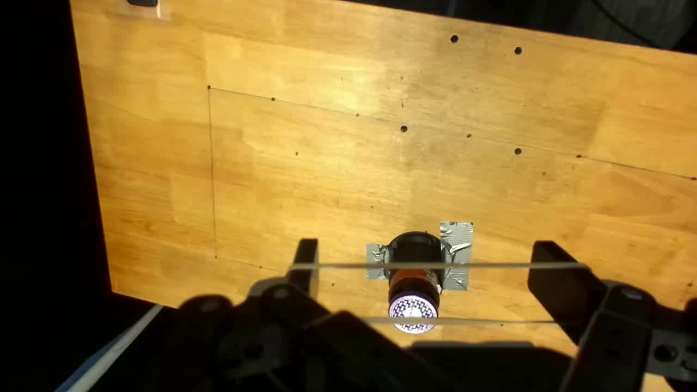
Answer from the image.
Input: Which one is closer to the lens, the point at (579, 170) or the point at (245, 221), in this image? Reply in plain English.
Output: The nearer one is the point at (579, 170).
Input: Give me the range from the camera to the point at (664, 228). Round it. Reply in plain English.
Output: Depth: 56 centimetres.
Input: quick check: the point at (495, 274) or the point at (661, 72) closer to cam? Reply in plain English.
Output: The point at (661, 72) is closer to the camera.
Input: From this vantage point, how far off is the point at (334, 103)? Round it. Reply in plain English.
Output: Its depth is about 58 centimetres.
